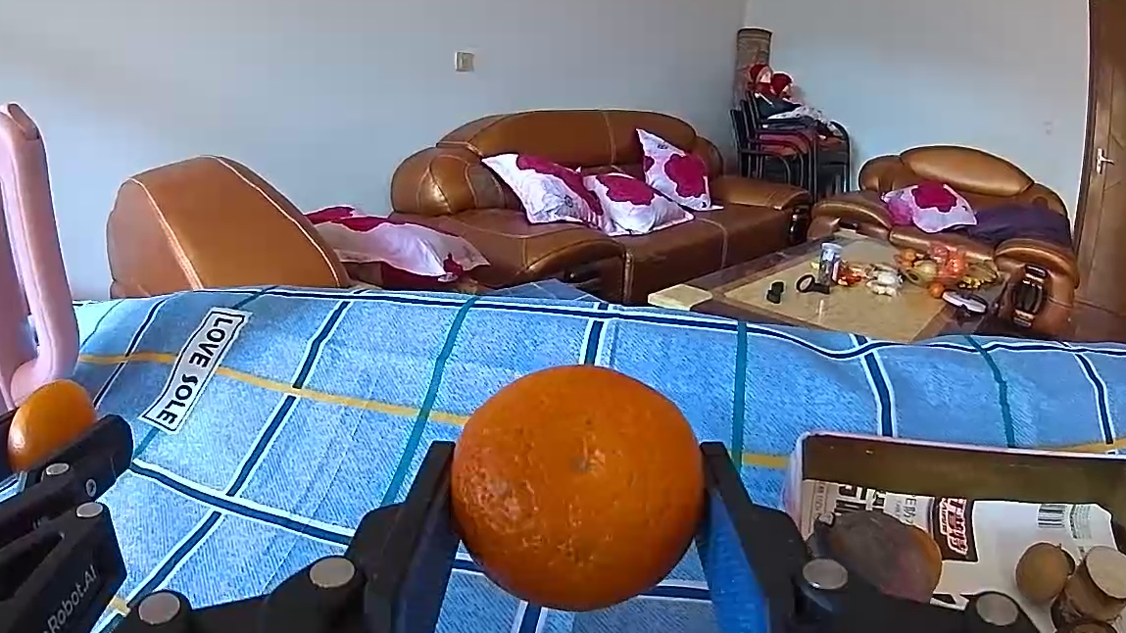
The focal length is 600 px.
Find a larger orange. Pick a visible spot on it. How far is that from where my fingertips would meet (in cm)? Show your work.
Where the fingertips would meet: at (576, 466), depth ≈ 12.9 cm
Larger orange: at (573, 472), depth ≈ 9.1 cm
Forward = object depth - fingertip depth = 9.1 - 12.9 = -3.8 cm
Right of the fingertips ≈ -0.1 cm
Down from the fingertips ≈ -1.0 cm
Distance = sqrt(forward^2 + right^2 + down^2) = sqrt((-3.8)^2 + (-0.1)^2 + (-1.0)^2) = 3.9 cm
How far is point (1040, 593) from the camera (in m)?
0.17
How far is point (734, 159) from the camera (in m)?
3.92
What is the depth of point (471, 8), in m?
2.50
